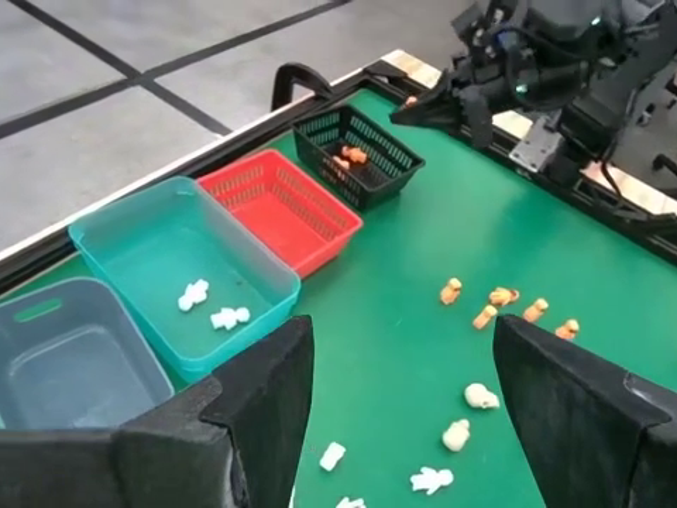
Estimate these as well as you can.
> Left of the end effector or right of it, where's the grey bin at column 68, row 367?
left
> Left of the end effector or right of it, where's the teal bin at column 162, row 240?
left
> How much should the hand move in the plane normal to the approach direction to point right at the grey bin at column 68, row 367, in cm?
The alignment correction needed for the grey bin at column 68, row 367 in the end effector's frame is 26.0cm left and 16.2cm down.
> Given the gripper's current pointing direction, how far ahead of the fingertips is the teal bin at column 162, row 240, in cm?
Estimated 36.6cm.
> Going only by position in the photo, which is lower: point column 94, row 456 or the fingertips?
In the photo, point column 94, row 456 appears lower than the fingertips.
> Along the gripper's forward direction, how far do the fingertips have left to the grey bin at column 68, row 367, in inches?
9.1in in the pointing direction.
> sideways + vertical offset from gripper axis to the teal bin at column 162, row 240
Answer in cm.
It's 22.4cm left and 9.2cm down in the gripper's frame.
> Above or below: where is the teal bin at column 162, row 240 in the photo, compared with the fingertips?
The teal bin at column 162, row 240 appears above the fingertips in the photo.
